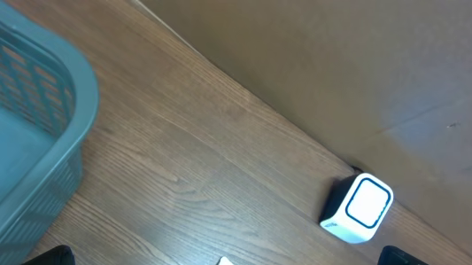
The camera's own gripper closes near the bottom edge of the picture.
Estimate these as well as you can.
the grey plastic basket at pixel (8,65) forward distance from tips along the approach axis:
10in
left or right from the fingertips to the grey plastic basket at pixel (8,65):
left
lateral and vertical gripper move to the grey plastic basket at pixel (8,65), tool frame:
left by 9in, up by 1in
